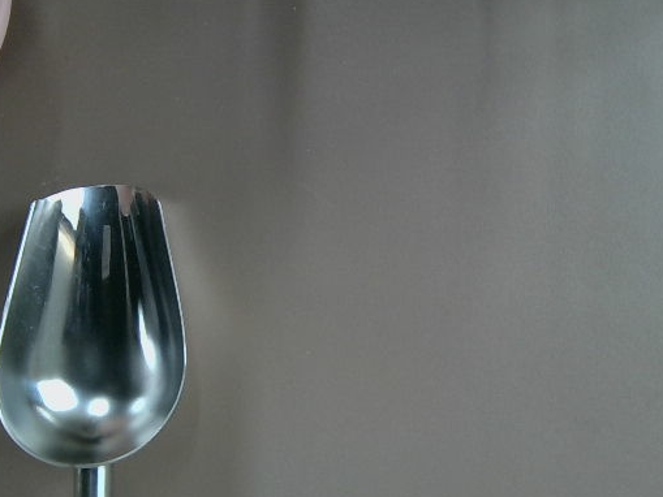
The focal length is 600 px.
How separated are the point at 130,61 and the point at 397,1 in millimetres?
154

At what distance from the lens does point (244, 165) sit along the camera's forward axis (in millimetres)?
339

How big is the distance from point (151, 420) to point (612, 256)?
263 mm

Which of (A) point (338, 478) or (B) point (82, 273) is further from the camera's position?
(A) point (338, 478)

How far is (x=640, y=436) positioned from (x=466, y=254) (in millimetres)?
140

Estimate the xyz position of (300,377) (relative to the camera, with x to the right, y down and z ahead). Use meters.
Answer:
(-0.018, 0.073, 0.335)

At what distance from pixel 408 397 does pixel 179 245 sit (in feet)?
0.506

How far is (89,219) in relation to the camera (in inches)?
12.68

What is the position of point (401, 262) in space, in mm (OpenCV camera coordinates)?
(39, 8, 338)

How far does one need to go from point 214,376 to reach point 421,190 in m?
0.156

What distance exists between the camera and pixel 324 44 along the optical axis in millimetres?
342

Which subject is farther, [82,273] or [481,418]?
[481,418]

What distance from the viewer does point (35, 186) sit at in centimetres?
33.8

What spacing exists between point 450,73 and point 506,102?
0.116 feet

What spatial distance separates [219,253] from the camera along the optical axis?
1.107 ft

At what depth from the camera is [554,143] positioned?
1.120 ft

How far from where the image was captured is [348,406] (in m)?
0.335

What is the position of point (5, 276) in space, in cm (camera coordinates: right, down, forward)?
(-18.4, 1.6, 33.6)

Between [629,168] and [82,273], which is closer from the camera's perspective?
[82,273]

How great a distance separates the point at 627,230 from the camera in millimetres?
340

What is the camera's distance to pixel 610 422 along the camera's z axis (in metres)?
0.337
